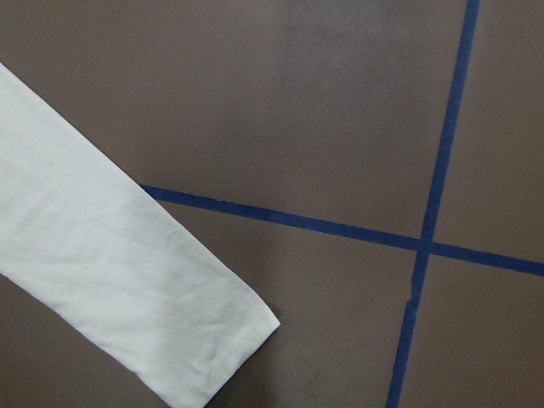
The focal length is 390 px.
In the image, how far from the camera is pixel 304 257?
1.072 ft

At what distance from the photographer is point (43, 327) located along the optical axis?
0.338 meters

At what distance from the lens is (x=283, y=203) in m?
0.326

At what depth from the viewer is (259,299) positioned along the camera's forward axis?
12.76 inches

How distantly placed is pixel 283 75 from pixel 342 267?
16.6cm

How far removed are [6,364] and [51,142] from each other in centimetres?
19.7

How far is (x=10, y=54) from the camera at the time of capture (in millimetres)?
334

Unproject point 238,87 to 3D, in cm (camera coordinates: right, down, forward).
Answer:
(-2.9, -9.5, 32.5)

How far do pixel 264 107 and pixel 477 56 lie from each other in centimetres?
17.5

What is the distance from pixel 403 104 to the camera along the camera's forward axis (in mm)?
318

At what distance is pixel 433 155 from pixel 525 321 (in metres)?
0.154

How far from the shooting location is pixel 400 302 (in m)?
0.322

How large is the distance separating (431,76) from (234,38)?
0.163 meters

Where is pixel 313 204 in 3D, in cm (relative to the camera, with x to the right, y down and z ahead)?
(3.3, 0.1, 32.4)

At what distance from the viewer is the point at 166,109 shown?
1.079 ft

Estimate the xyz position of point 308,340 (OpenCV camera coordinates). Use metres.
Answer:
(0.029, 0.115, 0.329)

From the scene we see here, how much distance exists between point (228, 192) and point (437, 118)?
7.10 inches

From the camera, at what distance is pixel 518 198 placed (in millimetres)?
314
